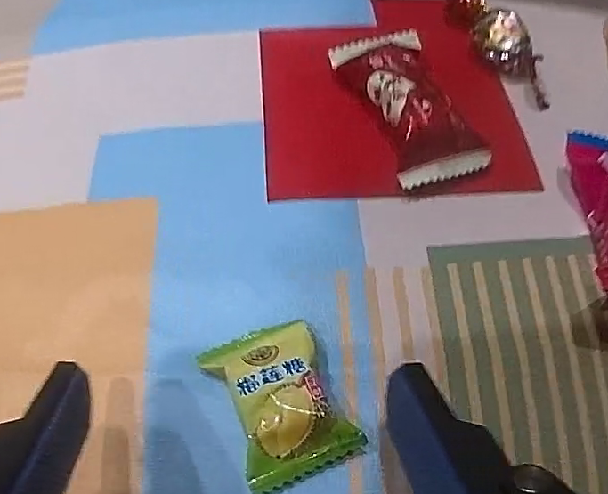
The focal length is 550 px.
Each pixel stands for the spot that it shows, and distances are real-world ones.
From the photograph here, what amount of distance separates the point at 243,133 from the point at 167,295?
6.5cm

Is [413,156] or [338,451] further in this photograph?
[413,156]

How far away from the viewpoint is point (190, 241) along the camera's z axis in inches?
6.62

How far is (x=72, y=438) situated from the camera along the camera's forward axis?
99 millimetres

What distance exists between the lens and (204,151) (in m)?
0.19

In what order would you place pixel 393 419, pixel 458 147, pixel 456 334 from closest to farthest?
pixel 393 419 < pixel 456 334 < pixel 458 147

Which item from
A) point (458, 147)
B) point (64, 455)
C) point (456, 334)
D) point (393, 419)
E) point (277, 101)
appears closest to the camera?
point (64, 455)

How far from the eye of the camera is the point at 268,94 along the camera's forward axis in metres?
0.20

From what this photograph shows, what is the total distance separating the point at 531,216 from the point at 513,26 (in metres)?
0.08

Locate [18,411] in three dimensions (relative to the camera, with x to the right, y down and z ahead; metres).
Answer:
(-0.082, 0.049, 0.139)

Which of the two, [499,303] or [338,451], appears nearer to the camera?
[338,451]

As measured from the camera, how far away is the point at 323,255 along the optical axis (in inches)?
6.54

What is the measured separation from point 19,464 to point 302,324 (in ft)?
0.29

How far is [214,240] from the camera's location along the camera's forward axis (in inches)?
6.62

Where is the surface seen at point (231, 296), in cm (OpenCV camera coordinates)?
(-2.1, 1.5, 15.9)

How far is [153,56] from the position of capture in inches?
8.32

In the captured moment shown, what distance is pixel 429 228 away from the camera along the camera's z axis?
17.1 centimetres

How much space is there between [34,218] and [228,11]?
0.410 feet

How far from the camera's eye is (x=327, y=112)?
19.4cm

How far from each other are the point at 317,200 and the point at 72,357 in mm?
90

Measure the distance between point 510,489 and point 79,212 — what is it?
154 millimetres

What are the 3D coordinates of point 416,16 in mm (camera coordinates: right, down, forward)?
(51, -100, 222)

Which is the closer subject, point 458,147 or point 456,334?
point 456,334
